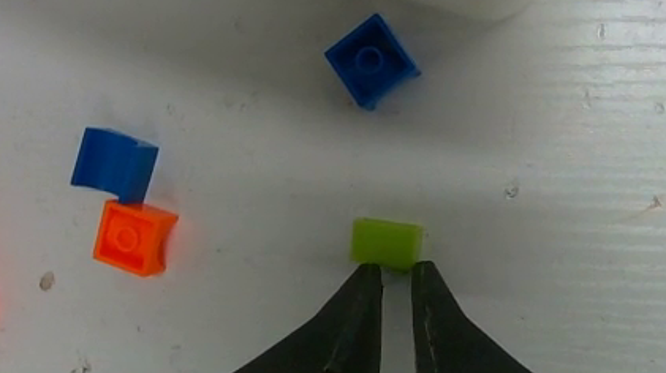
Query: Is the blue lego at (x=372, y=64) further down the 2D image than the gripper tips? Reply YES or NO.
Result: NO.
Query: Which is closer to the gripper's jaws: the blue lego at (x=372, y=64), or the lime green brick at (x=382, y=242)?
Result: The lime green brick.
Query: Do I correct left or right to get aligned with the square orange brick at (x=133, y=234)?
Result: Left.
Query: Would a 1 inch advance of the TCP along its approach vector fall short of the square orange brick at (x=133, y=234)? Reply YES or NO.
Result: NO.
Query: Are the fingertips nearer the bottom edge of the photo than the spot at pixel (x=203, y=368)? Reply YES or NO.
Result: NO.
